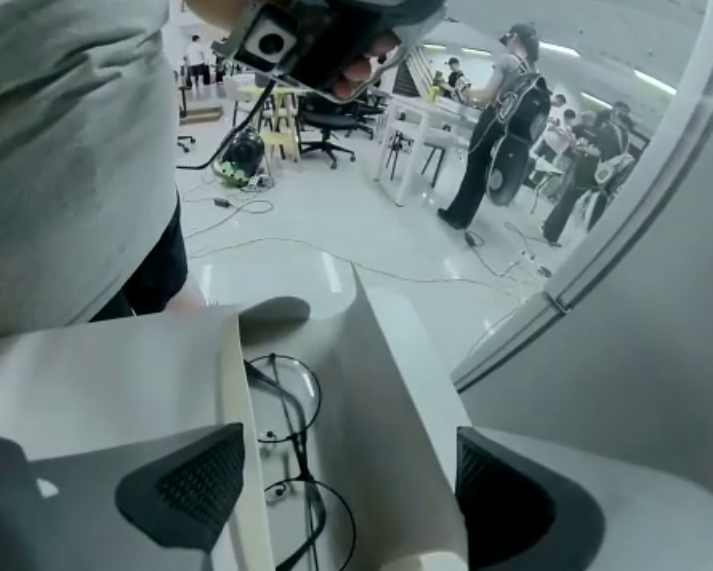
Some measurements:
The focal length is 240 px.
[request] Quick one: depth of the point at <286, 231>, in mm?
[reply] About 1490 mm
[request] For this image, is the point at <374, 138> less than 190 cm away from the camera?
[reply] No
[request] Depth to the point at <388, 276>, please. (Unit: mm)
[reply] About 1371 mm
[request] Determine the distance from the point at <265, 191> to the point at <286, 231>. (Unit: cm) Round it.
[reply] About 58 cm
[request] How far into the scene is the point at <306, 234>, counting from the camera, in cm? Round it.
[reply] About 150 cm
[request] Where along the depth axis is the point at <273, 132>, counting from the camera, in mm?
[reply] About 2072 mm
